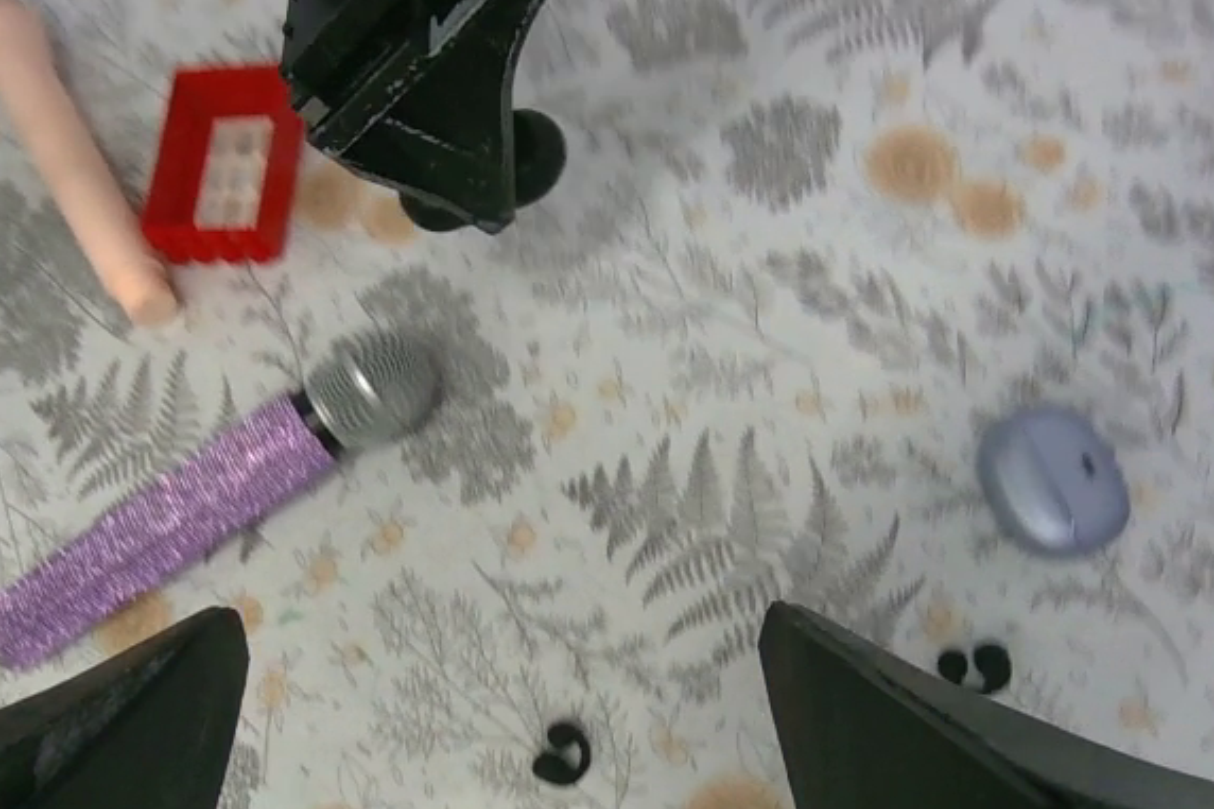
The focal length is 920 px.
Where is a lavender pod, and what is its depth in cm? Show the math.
Pixel: (1055, 478)
Edges: (1022, 405), (1082, 555)
Size in pixels = √((1082 − 1022)² + (555 − 405)²) = 162 px
True size ≈ 6.4 cm
Distance from the camera = focal length × true size / size in pixels = 920 × 6.4 / 162 = 36.3 cm
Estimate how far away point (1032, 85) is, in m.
0.427
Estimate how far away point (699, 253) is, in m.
0.436
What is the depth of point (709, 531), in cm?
40.2
